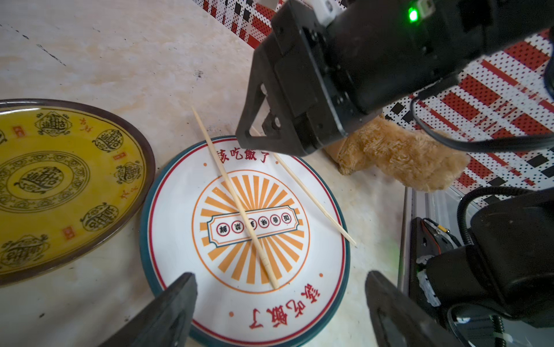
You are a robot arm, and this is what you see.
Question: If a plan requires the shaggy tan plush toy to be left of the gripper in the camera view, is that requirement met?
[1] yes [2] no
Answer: [2]

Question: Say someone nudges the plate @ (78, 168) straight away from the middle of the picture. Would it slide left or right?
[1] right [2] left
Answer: [2]

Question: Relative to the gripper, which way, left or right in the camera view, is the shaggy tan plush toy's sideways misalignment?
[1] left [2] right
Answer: [2]

